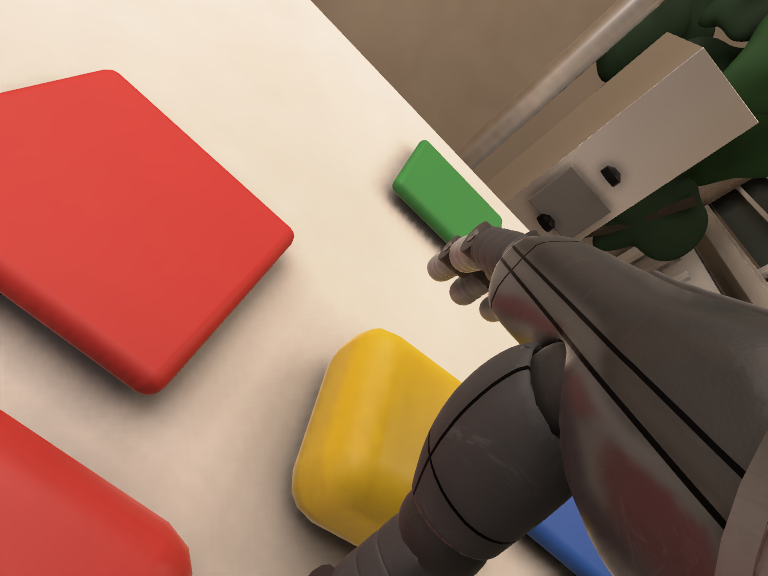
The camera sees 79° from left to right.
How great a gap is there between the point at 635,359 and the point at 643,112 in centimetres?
89.3

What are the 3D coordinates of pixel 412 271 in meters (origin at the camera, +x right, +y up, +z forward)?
(0.023, 0.013, 0.373)

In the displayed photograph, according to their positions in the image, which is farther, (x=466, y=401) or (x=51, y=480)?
(x=51, y=480)

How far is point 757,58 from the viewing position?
1.125m

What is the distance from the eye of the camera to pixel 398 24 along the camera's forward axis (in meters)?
2.535

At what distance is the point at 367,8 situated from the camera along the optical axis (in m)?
2.530

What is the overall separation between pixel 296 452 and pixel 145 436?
0.066 meters

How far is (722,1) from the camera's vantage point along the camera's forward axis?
1178 millimetres

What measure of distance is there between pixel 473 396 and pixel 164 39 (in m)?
0.347

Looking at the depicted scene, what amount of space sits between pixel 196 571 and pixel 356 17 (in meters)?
2.883

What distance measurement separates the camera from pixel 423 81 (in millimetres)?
2660

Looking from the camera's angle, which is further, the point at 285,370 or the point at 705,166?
the point at 705,166

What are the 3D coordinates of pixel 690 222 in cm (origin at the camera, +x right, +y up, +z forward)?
(98.0, 21.0, 149.2)

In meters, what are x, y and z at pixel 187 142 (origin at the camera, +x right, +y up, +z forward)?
(-0.104, 0.077, 0.247)

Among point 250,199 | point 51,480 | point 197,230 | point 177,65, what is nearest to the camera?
point 51,480

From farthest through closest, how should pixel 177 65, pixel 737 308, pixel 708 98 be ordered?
pixel 708 98
pixel 177 65
pixel 737 308

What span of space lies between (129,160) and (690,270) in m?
1.815

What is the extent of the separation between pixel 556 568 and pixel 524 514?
0.897 feet

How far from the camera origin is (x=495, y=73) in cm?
254.5

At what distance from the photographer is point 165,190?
0.219 m

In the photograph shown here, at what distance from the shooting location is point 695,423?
2.02 inches

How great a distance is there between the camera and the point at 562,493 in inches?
2.93

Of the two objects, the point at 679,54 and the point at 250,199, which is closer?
the point at 250,199
